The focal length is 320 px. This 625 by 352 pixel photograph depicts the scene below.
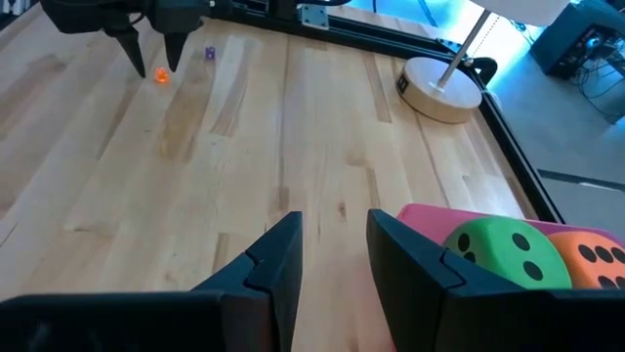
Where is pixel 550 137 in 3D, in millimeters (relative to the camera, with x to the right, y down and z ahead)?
(1723, -267, 2269)

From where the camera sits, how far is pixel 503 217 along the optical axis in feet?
0.958

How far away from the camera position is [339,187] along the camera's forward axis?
37.5 cm

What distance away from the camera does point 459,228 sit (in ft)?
1.007

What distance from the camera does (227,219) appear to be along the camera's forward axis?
31.6 cm

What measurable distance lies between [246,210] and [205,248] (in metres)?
0.056

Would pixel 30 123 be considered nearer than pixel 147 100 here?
Yes

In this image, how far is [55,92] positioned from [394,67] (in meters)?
0.515

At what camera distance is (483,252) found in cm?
26.6

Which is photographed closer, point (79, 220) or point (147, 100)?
point (79, 220)

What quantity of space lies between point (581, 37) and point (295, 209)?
3.581m

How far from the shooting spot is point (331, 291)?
29.4cm

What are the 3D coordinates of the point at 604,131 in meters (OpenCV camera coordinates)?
(2.351, -0.343, 2.519)

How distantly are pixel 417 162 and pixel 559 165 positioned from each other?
219.4 cm

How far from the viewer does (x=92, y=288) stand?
0.820 feet

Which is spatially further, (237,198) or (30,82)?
(30,82)

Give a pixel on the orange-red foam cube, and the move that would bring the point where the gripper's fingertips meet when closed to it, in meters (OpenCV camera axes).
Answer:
[595, 258], offset (0.244, 0.056, 0.173)

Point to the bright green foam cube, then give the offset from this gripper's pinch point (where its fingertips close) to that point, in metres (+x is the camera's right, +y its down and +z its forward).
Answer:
[500,256], offset (0.145, 0.049, 0.150)

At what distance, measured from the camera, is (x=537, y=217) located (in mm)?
422
